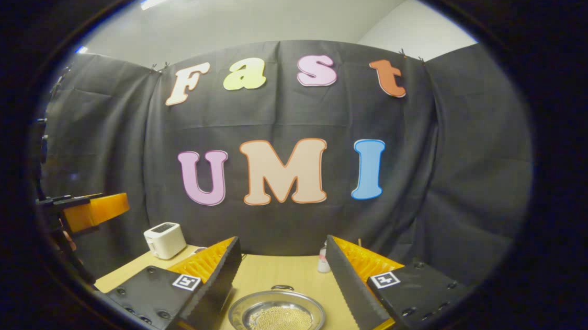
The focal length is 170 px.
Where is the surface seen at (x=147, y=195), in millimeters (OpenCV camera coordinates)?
(-810, 183, 657)

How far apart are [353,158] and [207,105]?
73.5cm

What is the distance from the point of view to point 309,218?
2.414ft

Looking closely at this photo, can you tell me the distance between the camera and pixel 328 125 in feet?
2.355

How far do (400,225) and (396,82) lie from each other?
0.900m

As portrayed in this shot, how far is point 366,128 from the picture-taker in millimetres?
719

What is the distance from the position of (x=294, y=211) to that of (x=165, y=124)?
2.683ft

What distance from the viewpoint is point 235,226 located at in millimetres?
729

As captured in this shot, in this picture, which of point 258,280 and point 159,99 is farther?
point 159,99

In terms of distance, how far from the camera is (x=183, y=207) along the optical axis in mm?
700

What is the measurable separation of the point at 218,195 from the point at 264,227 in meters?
0.276

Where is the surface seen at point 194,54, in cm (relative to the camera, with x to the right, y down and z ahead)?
(-56.7, -75.3, 64.6)

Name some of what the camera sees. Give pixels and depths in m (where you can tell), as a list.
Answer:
- pot [276, 317]
- white toaster [164, 240]: 0.520 m
- wooden counter [283, 275]: 0.578 m
- small bottle [323, 260]

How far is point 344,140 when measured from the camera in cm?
72.1

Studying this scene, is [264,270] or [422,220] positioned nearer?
[264,270]

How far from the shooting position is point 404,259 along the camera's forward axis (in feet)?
2.260

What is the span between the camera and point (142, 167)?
25.58 inches
